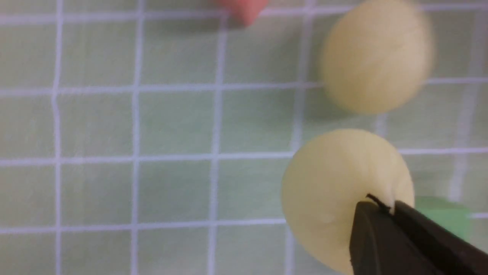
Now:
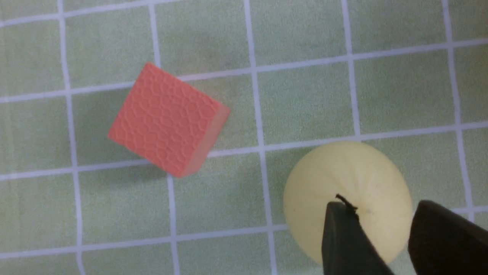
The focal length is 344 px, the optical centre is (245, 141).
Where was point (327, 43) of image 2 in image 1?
out of view
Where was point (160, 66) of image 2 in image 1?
out of view
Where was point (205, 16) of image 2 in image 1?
out of view
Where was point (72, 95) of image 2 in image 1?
out of view
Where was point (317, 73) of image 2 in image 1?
out of view
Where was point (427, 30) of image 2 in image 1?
out of view
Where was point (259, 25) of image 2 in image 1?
out of view
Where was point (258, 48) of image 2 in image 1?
out of view
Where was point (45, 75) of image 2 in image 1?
out of view
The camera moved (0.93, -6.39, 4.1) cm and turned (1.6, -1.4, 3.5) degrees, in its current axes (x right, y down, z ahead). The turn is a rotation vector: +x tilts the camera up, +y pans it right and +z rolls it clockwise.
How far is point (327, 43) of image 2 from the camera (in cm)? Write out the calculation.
In image 1: out of view, so can't triangulate
Depth by eye ≈ 17.2 cm
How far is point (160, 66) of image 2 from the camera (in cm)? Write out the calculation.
In image 1: out of view, so can't triangulate
Depth by eye ≈ 17.7 cm
